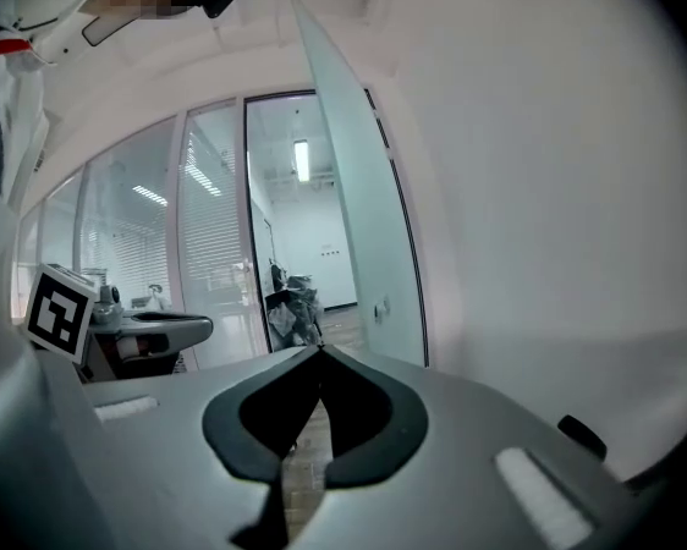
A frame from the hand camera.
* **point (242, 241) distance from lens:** 80.9 centimetres
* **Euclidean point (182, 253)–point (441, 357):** 154.8 centimetres
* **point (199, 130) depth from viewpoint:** 71.2 centimetres
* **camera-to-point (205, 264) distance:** 77.4 centimetres
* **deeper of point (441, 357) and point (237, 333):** point (441, 357)
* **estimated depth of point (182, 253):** 73.9 centimetres
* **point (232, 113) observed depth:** 75.1 centimetres
